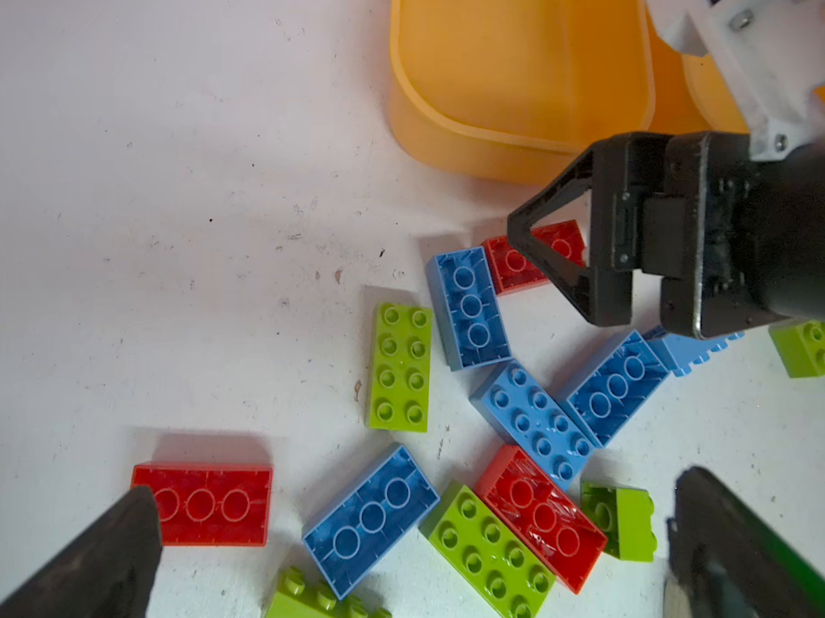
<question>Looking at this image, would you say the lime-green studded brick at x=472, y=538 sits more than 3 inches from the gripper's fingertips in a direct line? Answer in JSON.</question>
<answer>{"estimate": true}</answer>
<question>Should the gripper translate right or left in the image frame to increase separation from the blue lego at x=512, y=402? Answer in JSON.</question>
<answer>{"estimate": "left"}</answer>
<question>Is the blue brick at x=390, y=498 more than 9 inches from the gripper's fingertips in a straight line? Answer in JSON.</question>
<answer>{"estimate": false}</answer>
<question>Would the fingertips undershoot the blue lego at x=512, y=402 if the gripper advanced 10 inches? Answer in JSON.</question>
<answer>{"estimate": false}</answer>
